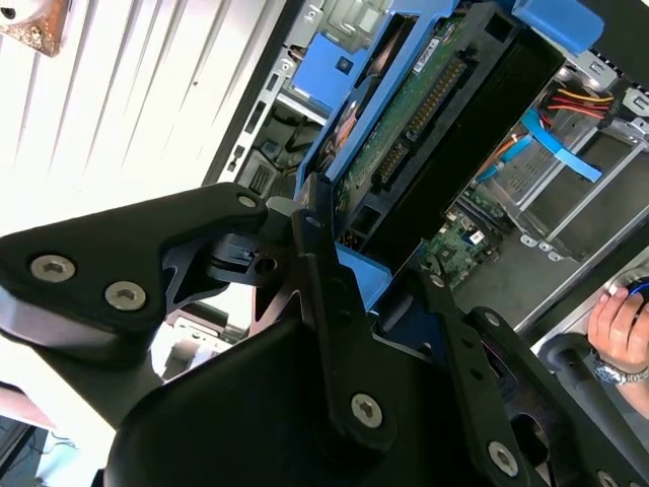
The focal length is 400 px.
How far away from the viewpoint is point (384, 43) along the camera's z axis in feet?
0.672

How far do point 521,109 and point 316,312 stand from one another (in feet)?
0.267

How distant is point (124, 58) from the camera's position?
43.6 cm

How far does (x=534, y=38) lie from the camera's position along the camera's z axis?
10.3 centimetres

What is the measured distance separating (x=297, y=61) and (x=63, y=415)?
0.875ft

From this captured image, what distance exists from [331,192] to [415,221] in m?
0.035

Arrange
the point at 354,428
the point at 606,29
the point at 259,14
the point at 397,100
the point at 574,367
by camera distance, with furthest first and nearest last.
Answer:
the point at 574,367, the point at 259,14, the point at 606,29, the point at 397,100, the point at 354,428

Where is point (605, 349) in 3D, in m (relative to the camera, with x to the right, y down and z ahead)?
(0.422, 0.162, 0.593)

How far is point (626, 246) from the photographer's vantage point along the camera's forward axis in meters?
0.348

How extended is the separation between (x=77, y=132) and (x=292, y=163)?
10.39 inches

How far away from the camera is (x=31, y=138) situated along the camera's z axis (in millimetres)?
485

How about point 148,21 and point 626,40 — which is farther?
point 148,21

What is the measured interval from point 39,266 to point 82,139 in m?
0.502

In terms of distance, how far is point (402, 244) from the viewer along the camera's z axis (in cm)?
13.2

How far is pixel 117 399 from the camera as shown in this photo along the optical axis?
0.209ft

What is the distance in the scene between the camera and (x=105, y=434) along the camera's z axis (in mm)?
61

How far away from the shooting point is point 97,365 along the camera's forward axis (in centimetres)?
6.6

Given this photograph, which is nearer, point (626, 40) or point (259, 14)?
point (626, 40)

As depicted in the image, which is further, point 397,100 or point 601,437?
point 397,100

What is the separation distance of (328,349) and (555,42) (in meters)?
0.097

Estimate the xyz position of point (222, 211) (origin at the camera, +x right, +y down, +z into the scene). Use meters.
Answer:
(-0.026, -0.008, 0.102)

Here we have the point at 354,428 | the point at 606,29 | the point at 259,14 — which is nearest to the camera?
the point at 354,428

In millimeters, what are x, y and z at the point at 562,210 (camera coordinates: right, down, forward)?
(267, -34, 445)
